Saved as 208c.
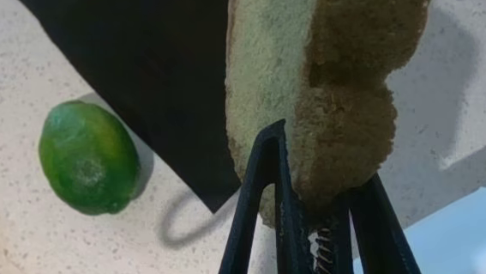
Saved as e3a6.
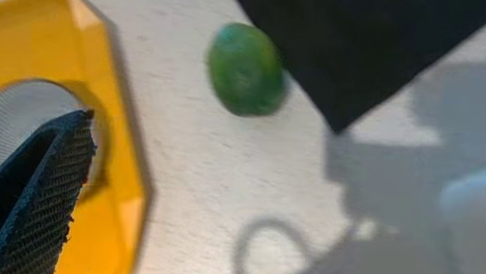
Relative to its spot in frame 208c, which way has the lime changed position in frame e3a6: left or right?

right

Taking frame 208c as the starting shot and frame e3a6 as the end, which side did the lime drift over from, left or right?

left

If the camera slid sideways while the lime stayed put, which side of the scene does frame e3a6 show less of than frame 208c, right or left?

right

